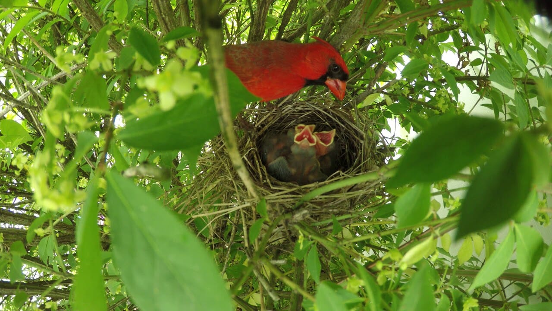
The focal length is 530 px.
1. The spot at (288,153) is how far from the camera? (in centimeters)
Around 48.9 centimeters.
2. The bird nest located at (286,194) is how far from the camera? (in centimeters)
Around 43.3 centimeters.
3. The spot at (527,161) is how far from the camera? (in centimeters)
Around 14.9 centimeters.
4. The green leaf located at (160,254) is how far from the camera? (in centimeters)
Around 17.4 centimeters.
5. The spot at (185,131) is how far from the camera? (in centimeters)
Around 18.9 centimeters.
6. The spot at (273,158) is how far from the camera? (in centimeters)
Around 49.2 centimeters.
